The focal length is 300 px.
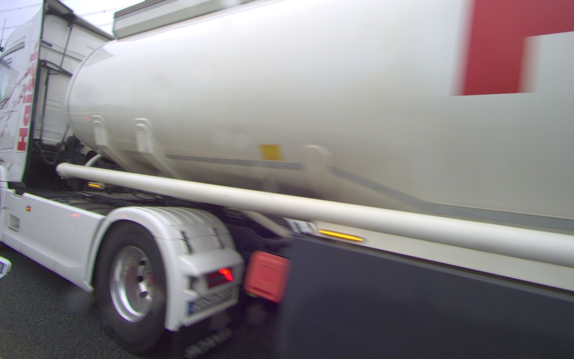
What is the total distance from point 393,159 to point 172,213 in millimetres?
3263

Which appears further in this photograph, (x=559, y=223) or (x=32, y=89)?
(x=32, y=89)

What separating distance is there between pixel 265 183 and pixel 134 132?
4.61 feet

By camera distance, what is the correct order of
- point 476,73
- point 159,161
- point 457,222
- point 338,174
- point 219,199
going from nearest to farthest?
point 476,73, point 457,222, point 338,174, point 219,199, point 159,161

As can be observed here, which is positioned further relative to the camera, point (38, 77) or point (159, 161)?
point (38, 77)

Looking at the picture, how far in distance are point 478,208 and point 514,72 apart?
63 cm

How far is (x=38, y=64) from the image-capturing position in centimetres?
388

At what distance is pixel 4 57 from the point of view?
4.61 metres

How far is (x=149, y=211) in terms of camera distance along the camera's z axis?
3716 millimetres

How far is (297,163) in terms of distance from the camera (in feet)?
6.03

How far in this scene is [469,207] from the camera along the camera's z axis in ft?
5.16

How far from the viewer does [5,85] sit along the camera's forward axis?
4710 millimetres

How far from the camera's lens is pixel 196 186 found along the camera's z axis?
2.72 meters

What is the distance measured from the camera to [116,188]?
2.88 meters

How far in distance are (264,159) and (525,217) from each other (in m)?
1.49

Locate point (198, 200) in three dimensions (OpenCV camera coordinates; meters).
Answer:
(-0.68, 0.09, 2.22)

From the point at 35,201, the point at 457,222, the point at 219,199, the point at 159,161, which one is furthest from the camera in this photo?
the point at 35,201

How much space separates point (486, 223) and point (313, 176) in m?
0.96

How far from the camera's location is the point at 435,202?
1718 millimetres

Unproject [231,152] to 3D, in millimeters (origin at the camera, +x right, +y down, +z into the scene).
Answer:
(-428, -255, 2236)

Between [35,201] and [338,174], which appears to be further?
[35,201]

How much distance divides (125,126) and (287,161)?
1.83 meters

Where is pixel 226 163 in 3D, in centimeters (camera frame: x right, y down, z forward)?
(-49, -18, 233)
